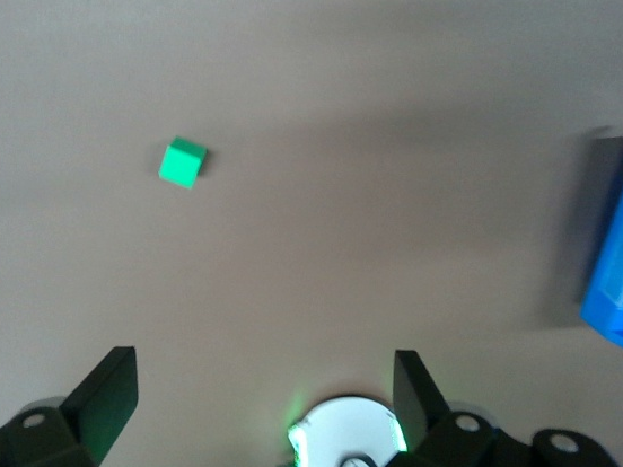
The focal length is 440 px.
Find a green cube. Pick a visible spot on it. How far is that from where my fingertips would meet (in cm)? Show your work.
Where the fingertips would meet: pixel (266, 377), depth ~ 16.4 cm
Green cube: pixel (183, 159), depth ~ 43.4 cm
Forward = object depth - fingertip depth = 43.4 - 16.4 = 27.0 cm
Right of the fingertips ~ -9.9 cm
Down from the fingertips ~ -11.5 cm
Total distance = sqrt(forward**2 + right**2 + down**2) = sqrt(27.0**2 + (-9.9)**2 + (-11.5)**2) = 31.0 cm
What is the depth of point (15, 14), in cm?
39.1
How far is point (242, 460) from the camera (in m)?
0.702
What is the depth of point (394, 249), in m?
0.516
